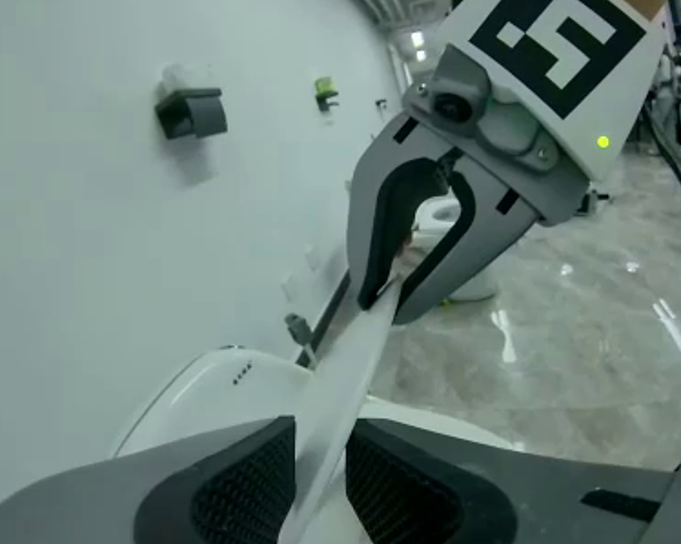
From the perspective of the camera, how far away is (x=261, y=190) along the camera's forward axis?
39.02 inches

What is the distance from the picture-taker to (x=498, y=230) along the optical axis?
132mm

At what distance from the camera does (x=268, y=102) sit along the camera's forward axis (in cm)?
105.7

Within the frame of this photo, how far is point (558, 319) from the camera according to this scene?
1.02 metres

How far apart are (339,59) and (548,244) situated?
2047mm

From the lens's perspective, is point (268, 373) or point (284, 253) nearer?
point (268, 373)

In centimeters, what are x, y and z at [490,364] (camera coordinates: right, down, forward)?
(56.5, 34.0, 94.0)

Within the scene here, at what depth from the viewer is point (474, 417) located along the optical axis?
78.4 centimetres

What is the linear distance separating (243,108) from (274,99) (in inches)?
9.99

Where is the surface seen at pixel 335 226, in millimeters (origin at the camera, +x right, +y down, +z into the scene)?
(-24, -268, 1604)

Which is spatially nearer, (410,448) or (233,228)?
(410,448)

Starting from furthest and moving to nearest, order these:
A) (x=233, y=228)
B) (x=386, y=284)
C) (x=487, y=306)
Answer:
(x=487, y=306) > (x=233, y=228) > (x=386, y=284)

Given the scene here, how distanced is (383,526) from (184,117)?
831mm

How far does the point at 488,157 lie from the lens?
0.13 m

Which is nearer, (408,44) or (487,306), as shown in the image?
(487,306)

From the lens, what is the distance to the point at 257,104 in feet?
3.23

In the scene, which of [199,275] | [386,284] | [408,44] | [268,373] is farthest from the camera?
[408,44]

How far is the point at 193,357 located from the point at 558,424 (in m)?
1.09

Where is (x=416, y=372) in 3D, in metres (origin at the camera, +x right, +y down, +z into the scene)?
(0.295, 0.383, 1.012)

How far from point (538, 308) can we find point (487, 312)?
235 millimetres

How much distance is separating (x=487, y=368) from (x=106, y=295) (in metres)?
1.18

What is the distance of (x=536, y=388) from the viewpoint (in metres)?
0.80

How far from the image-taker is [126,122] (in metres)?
0.51
